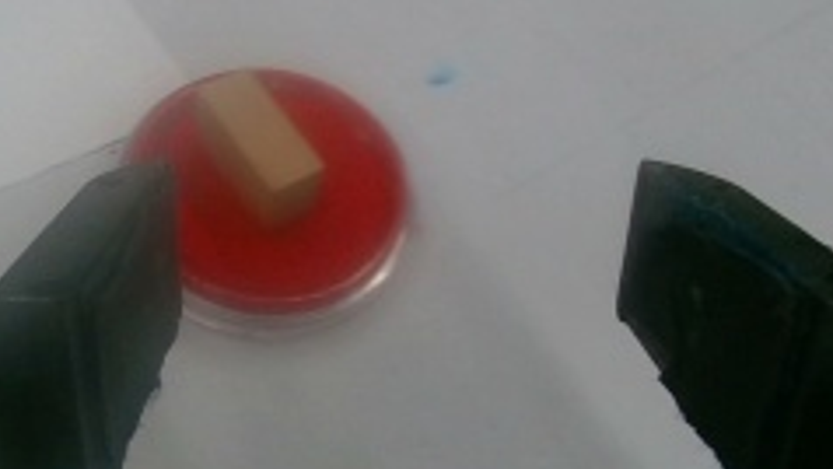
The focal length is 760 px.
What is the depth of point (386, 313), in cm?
20.6
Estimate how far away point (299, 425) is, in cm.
18.7
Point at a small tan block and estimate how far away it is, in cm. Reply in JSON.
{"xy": [267, 162], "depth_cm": 17.9}
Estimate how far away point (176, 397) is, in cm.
18.5
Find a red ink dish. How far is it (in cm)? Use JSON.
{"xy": [278, 278], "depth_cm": 19.0}
